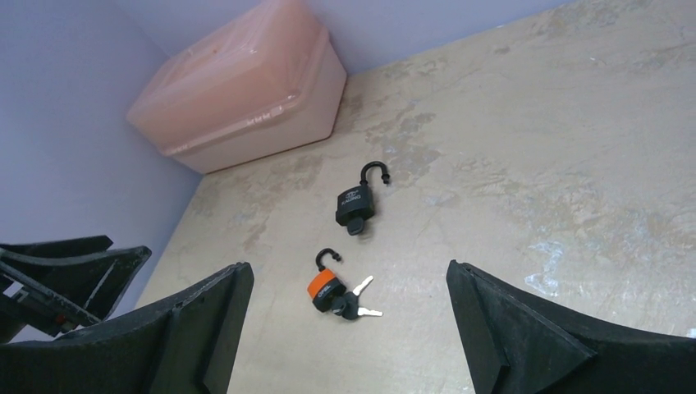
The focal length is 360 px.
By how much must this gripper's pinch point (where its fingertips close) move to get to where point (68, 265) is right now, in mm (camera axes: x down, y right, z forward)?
(27, -237, 146)

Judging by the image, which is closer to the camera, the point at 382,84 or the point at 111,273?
the point at 111,273

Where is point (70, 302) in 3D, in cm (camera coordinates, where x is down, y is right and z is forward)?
(8.3, -23.5, 29.2)

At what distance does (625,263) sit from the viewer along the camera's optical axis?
32.6 cm

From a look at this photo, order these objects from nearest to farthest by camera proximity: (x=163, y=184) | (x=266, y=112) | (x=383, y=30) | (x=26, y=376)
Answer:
(x=26, y=376) → (x=266, y=112) → (x=383, y=30) → (x=163, y=184)

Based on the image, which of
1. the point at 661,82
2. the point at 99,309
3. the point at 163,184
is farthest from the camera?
the point at 163,184

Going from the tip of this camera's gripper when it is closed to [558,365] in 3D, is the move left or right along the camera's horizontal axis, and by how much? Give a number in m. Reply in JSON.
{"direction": "right", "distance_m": 0.043}

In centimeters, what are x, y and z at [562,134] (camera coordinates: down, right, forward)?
(-8.3, 25.4, 43.2)

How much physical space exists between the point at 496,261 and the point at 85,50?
86.6 cm

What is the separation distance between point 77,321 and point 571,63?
2.072 feet

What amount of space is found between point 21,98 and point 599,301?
3.032 feet

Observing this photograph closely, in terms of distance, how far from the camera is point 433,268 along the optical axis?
1.396ft

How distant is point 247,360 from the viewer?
499mm

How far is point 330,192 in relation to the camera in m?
0.598

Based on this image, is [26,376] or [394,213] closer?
[26,376]

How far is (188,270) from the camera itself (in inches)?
27.42

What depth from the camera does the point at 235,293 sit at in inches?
5.04

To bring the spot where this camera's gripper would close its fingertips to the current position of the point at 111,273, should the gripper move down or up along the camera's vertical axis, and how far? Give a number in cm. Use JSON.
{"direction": "down", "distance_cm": 4.0}

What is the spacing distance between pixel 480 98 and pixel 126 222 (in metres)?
0.735

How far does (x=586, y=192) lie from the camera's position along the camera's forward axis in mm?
380

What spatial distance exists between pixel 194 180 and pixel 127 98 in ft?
0.761

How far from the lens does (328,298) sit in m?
0.459

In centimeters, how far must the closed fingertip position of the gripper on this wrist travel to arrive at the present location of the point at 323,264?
38.1

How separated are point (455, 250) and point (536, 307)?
341 mm

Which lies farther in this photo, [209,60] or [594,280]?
[209,60]

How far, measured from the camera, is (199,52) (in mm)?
697

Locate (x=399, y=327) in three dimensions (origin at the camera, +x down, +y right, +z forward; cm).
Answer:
(14.4, 5.1, 40.9)
